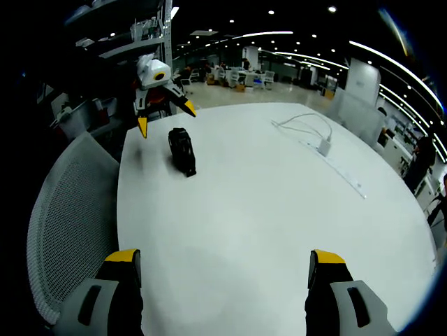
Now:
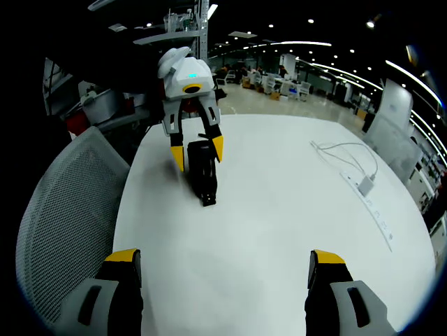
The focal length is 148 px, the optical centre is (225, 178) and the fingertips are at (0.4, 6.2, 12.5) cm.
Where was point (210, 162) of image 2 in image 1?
[188, 141]
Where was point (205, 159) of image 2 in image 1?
[184, 140]
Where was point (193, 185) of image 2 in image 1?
[176, 164]
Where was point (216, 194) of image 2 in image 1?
[195, 166]
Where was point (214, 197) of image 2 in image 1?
[194, 168]
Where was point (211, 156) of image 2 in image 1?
[189, 138]
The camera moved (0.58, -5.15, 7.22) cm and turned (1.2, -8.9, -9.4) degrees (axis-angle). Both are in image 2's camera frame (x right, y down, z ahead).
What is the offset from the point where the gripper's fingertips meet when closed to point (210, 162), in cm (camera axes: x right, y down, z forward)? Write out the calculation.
In image 1: (188, 141)
Lens distortion: too large to triangulate
Depth by eye ~ 24.6 cm
Right of the camera = (x - centre x) * depth / focal length = (210 - 225) * 24.6 / 148 = -2.5 cm
Down from the camera = (y - centre y) * depth / focal length = (162 - 178) * 24.6 / 148 = -2.7 cm
Offset = (right, down, depth) - fingertips = (-2.5, -2.7, 24.6) - (0.4, 6.2, 12.5) = (-2.9, -8.9, 12.1) cm
Between the fingers? no
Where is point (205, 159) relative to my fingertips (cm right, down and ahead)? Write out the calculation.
In image 1: (184, 140)
Lens distortion: too large to triangulate
Depth by eye ~ 24.1 cm
Right of the camera = (x - centre x) * depth / focal length = (205 - 225) * 24.1 / 148 = -3.3 cm
Down from the camera = (y - centre y) * depth / focal length = (159 - 178) * 24.1 / 148 = -3.1 cm
Offset = (right, down, depth) - fingertips = (-3.3, -3.1, 24.1) - (0.4, 6.2, 12.5) = (-3.7, -9.3, 11.6) cm
Between the fingers? no
